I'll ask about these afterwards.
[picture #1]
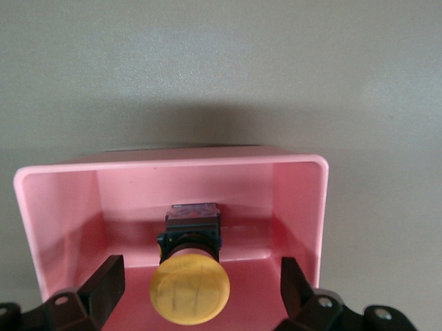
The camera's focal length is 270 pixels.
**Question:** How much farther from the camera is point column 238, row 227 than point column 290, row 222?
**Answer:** ~0.035 m

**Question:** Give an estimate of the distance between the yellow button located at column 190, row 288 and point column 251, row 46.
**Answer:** ~0.152 m

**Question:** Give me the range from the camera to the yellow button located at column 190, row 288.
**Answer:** ~0.125 m

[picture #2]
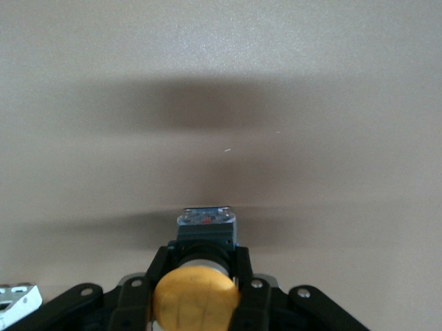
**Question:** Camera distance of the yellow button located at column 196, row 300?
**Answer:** ~0.112 m

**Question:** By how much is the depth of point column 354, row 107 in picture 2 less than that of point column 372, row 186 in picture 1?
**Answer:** 0.051 m

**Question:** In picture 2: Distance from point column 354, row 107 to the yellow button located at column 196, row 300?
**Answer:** ~0.139 m

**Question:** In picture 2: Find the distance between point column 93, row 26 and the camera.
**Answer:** ~0.149 m

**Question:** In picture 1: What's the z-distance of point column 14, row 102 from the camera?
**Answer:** ~0.175 m

